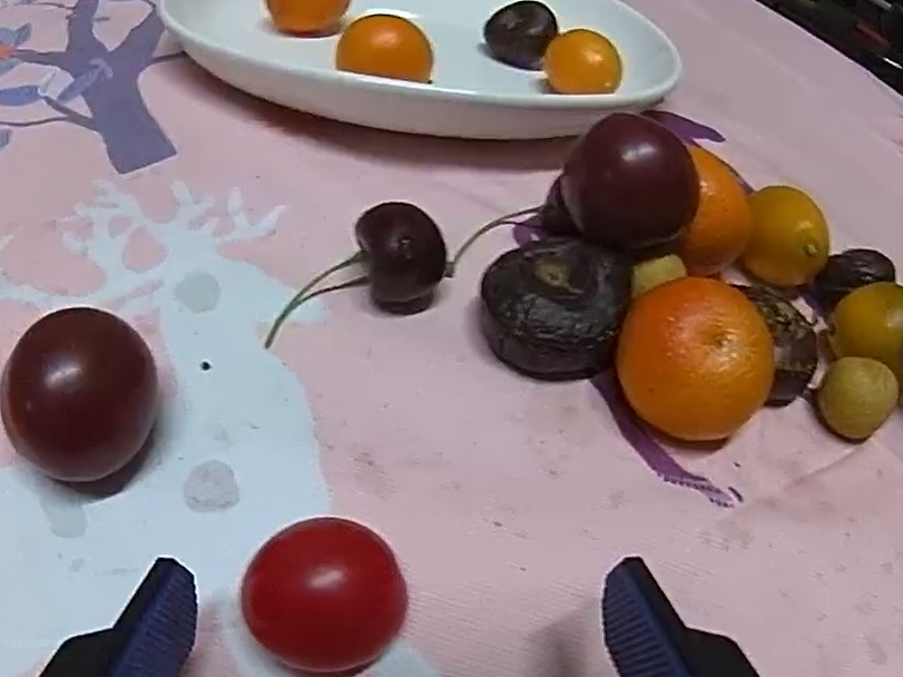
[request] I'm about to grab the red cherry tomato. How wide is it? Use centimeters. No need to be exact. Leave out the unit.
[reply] 3
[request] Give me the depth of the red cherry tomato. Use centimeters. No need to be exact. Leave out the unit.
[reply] 12
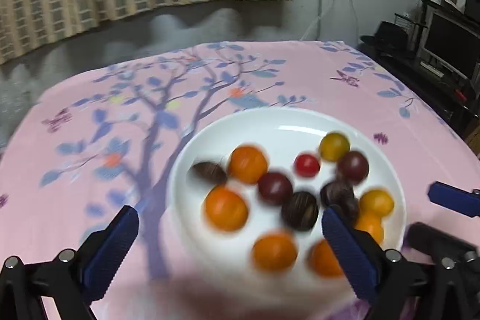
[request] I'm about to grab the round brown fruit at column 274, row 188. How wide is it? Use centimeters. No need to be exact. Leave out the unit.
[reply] 3
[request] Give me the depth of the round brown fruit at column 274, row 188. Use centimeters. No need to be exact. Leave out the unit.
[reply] 20
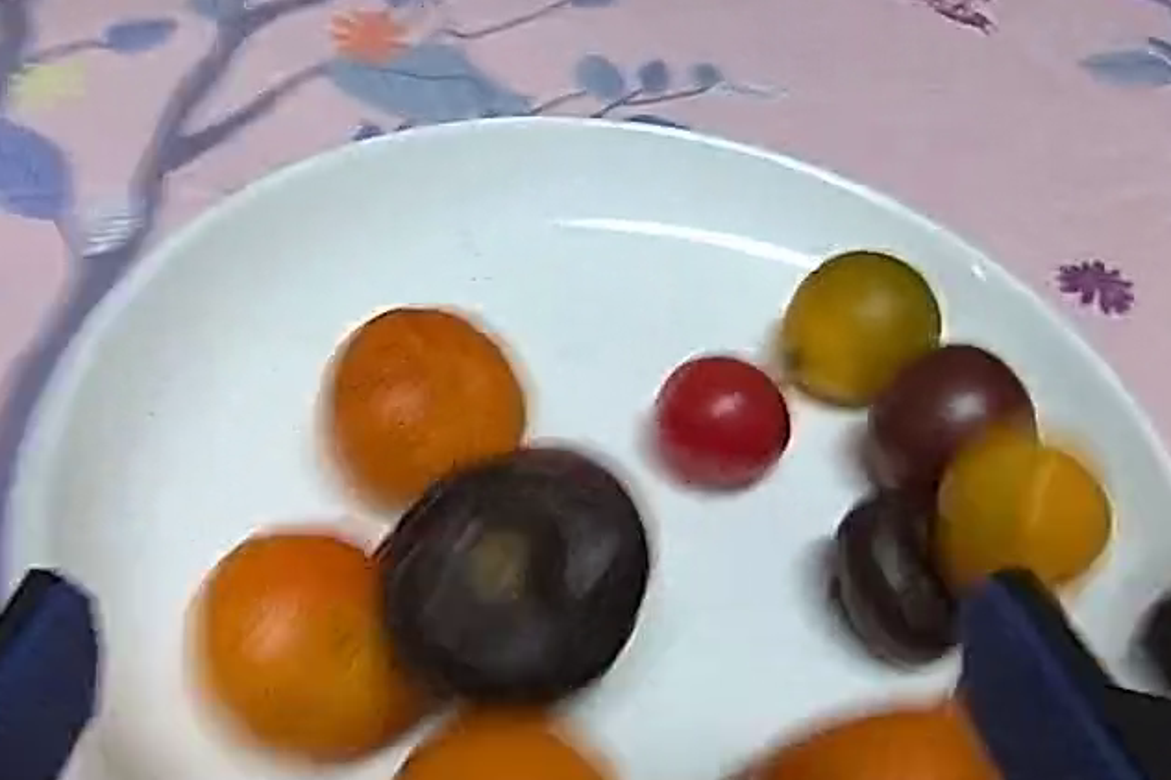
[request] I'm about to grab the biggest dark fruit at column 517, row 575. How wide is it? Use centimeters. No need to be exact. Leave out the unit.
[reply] 4
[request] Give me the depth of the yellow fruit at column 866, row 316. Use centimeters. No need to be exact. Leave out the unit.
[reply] 26
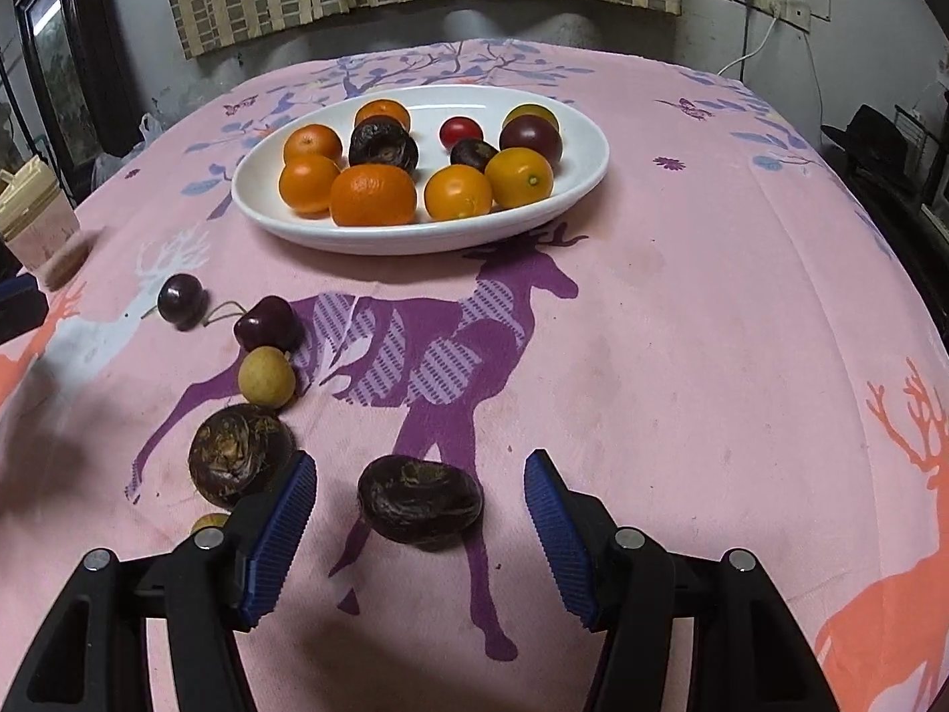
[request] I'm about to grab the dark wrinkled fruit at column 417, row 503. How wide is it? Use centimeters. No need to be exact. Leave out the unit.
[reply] 4
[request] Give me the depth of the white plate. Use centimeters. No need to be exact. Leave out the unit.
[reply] 17
